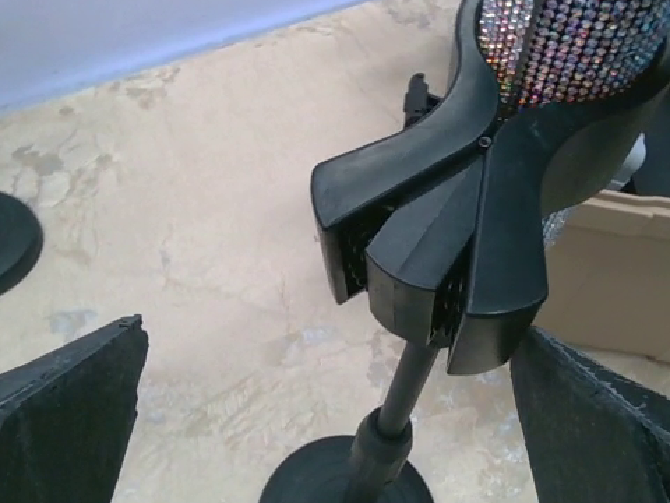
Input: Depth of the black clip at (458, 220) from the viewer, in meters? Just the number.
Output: 0.111
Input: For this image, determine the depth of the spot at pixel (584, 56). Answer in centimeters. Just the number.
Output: 11.4
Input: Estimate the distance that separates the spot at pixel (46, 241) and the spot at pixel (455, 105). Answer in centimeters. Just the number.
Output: 43.2
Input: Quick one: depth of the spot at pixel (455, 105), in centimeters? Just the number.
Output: 12.4
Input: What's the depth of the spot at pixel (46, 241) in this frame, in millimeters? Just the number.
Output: 476
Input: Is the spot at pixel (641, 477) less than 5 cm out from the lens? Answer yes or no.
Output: no
